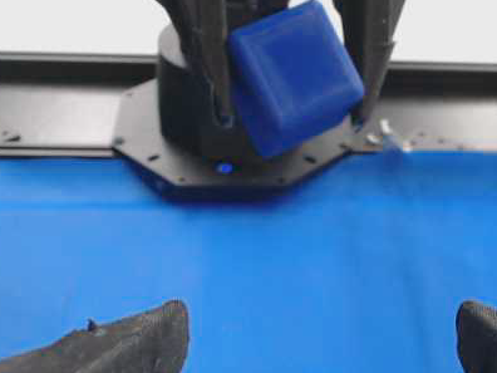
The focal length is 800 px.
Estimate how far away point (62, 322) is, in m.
0.539
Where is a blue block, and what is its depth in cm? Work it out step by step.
Position in the image: (299, 83)
Endpoints: (261, 21), (317, 133)
Apparent size = √((317 - 261)² + (133 - 21)²) = 125 px
True size ≈ 5.6 cm
Depth = focal length × true size / apparent size = 800 × 5.6 / 125 = 35.8 cm
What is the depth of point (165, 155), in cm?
65.4
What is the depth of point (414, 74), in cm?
82.5
